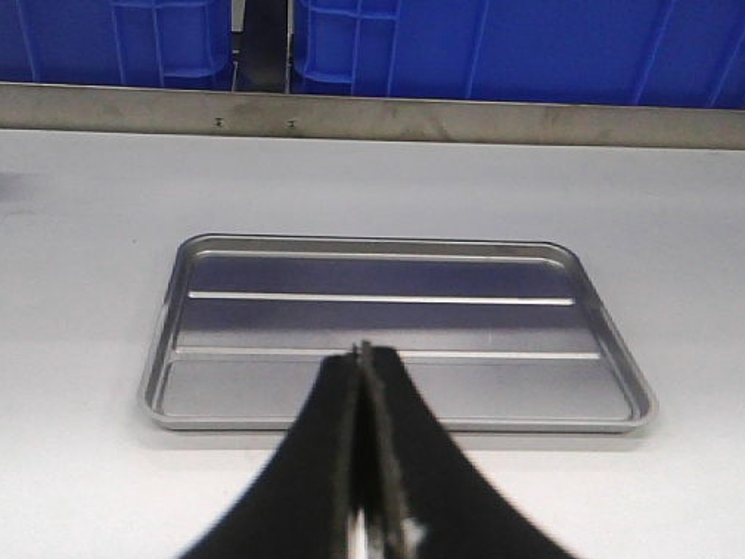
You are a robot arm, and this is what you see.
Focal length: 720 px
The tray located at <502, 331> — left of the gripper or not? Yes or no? No
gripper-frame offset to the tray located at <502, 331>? 3.0 inches to the right / 5.0 inches down / 9.6 inches forward
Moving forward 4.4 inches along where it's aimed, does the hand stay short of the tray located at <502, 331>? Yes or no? Yes
